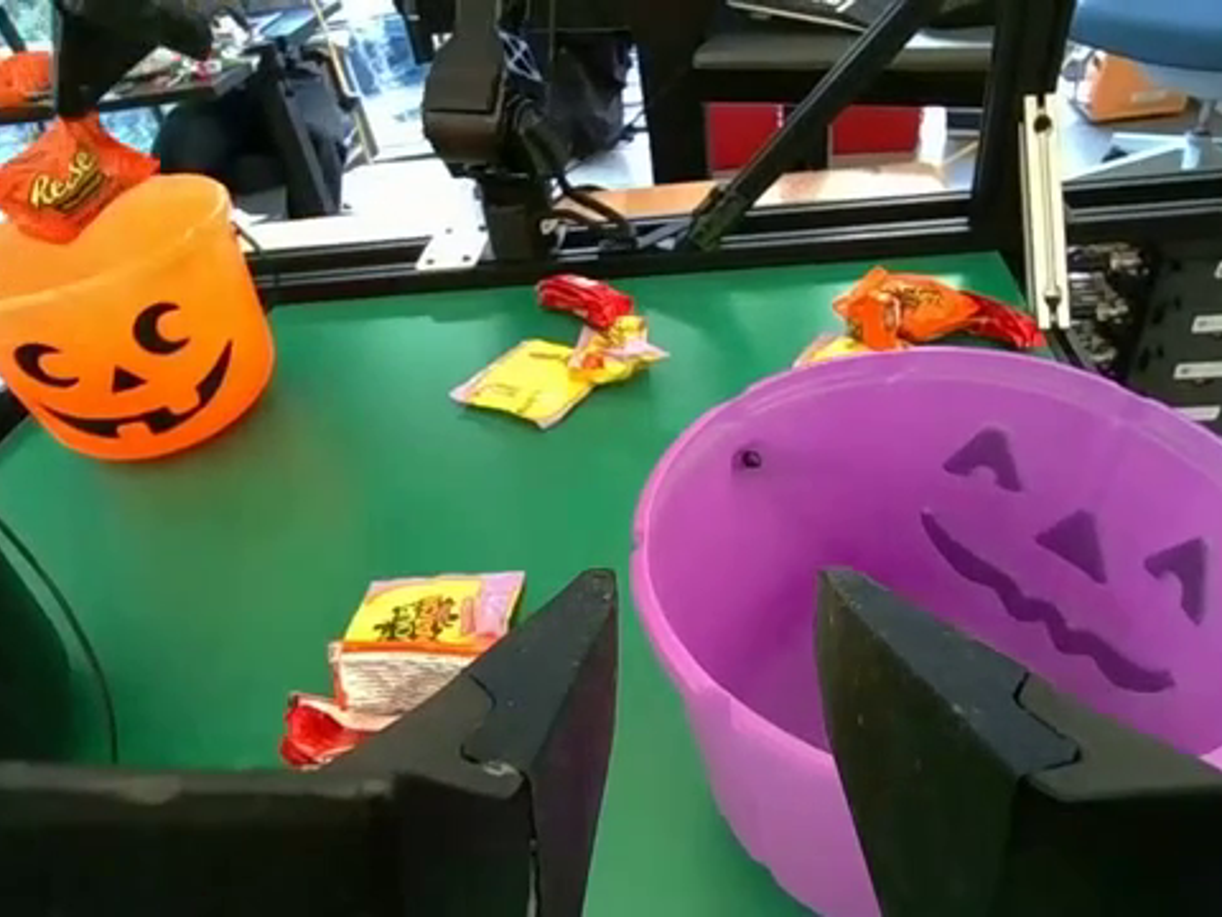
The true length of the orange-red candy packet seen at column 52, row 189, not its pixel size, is 7.0 centimeters.
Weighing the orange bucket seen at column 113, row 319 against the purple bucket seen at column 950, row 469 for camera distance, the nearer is the purple bucket.
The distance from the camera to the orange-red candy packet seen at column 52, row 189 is 44.1 centimeters.
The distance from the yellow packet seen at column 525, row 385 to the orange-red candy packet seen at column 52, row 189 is 28.1 centimeters.
